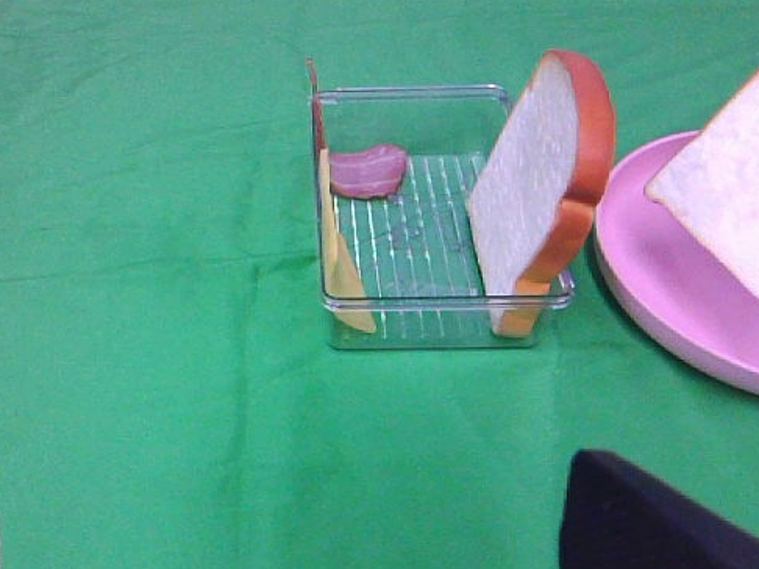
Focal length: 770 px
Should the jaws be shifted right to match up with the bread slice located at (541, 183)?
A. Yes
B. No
A
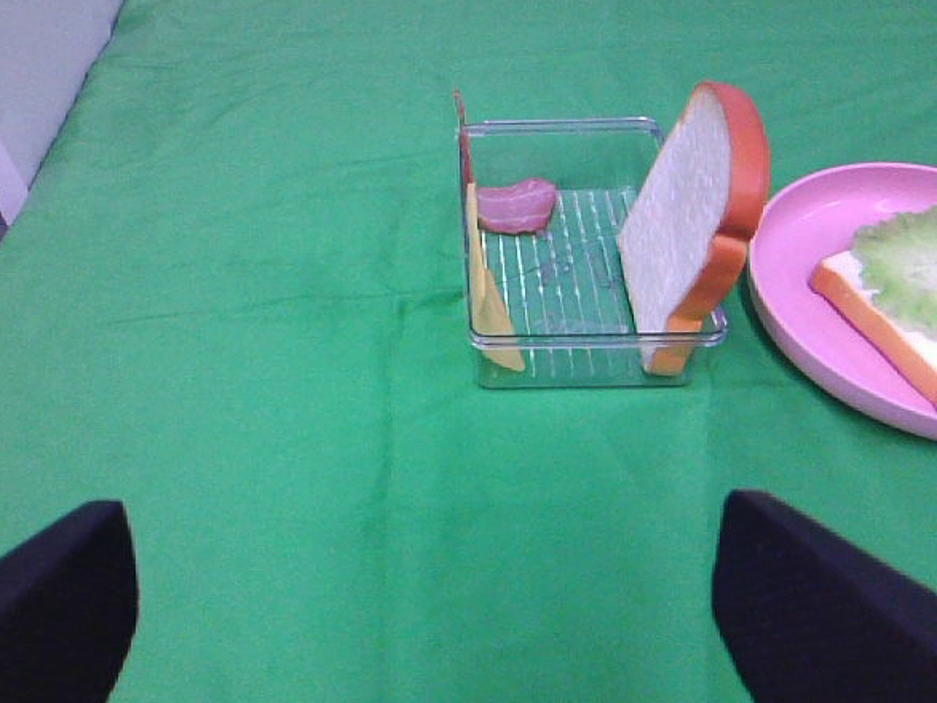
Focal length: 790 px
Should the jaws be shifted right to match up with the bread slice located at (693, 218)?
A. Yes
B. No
A
